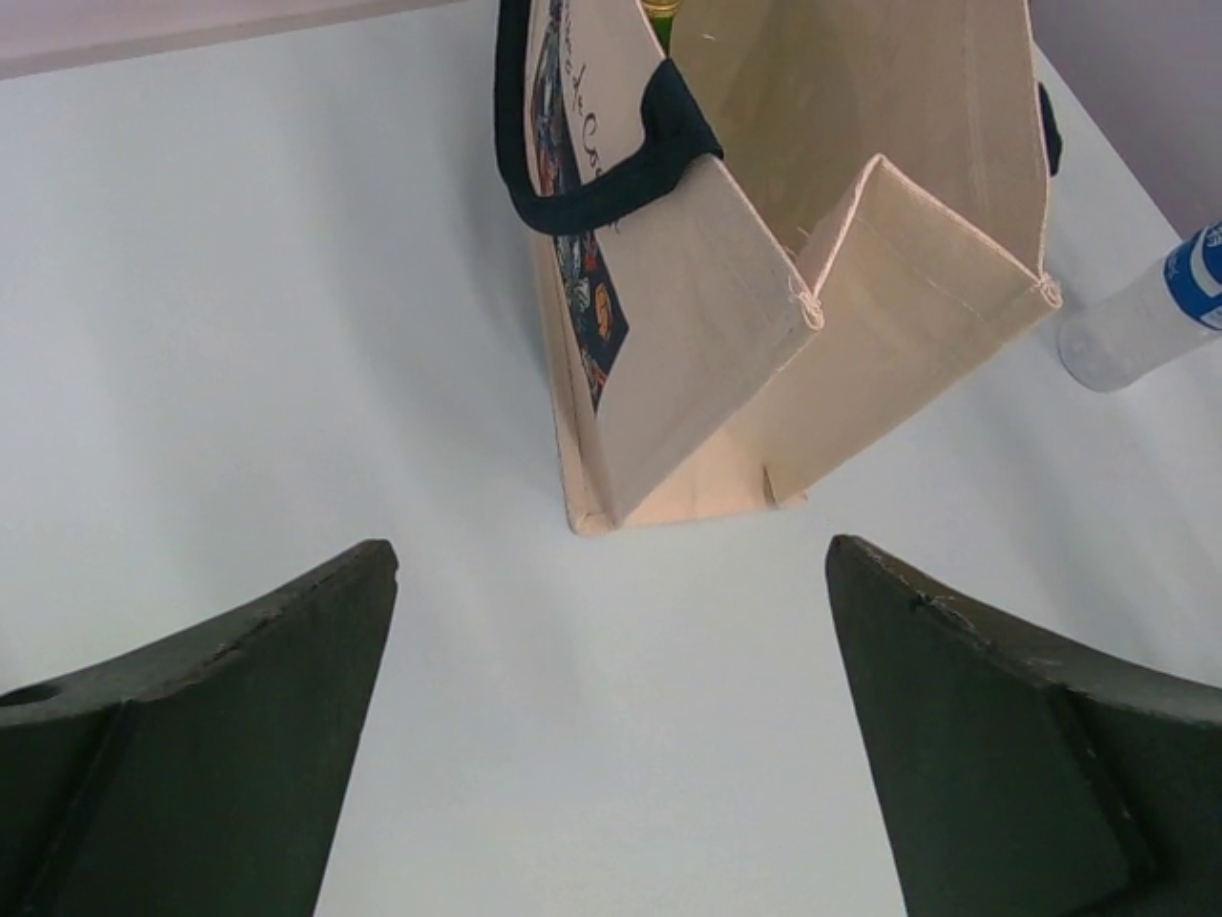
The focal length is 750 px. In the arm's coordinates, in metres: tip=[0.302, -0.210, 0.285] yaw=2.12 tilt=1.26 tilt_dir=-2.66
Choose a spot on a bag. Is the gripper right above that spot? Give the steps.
Bag: pixel (757, 306)
Going straight down, the gripper lands at: (509, 680)
Gap right in the picture ~ 0.054 m
Gap up in the picture ~ 0.091 m
Picture right, in the arm's axes = (cos(yaw), sin(yaw)) = (cos(2.12), sin(2.12)) = (-0.522, 0.853)
Picture up, in the arm's axes = (-sin(yaw), cos(yaw)) = (-0.853, -0.522)
Move = gap right * picture right + gap up * picture up = 0.054 * (-0.522, 0.853) + 0.091 * (-0.853, -0.522) = (-0.106, -0.001) m
Target = tip + move = (0.302, -0.210) + (-0.106, -0.001) = (0.196, -0.211) m
Distance to move = sqrt((-0.106)**2 + (-0.001)**2) = 0.106 m
Lined up (within 0.02 m)? 0.106 >= 0.02, so no
